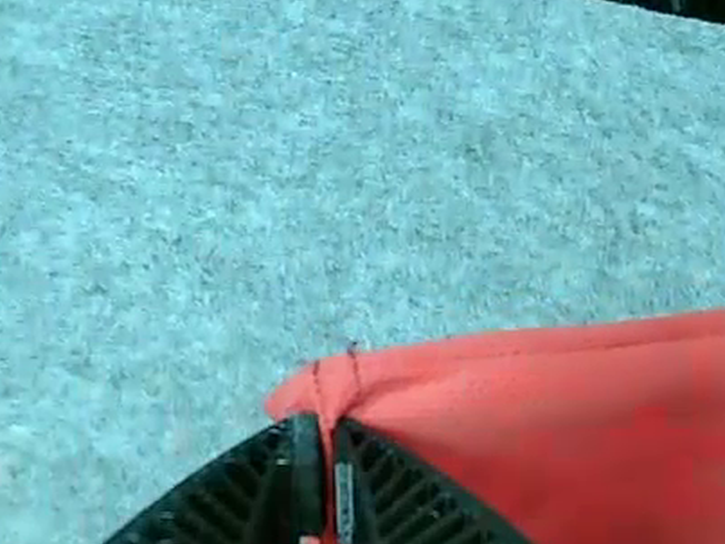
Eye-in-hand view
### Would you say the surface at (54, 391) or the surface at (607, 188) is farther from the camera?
The surface at (607, 188).

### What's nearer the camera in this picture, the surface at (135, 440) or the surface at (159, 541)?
The surface at (159, 541).

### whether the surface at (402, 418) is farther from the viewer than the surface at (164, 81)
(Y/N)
N.

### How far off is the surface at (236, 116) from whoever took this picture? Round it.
23 cm.

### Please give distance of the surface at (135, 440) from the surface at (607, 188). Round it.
14 cm.

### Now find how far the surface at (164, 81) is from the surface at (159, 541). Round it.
17 cm.

